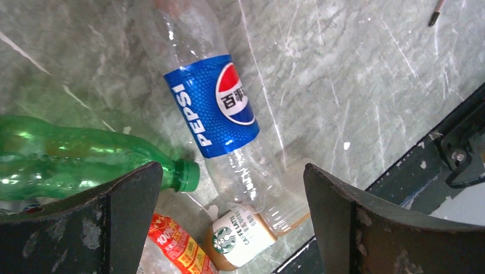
If a sheet slid horizontally across the camera's lens and covered the Pepsi bottle at (179, 31) before the green bottle at (59, 160), which side did it come in from, right or left?
Right
If the robot pushed the green bottle at (59, 160) sideways toward the Pepsi bottle at (179, 31), would it push to the right or left, as seen by the camera?
Right
In standard image coordinates, where y grows downward, which of the Pepsi bottle at (179, 31) or the green bottle at (59, 160) has the larger y value?
The green bottle
Scanning the photo from top to bottom, which of the Pepsi bottle at (179, 31) or the green bottle at (59, 160) would you reach first?
The Pepsi bottle
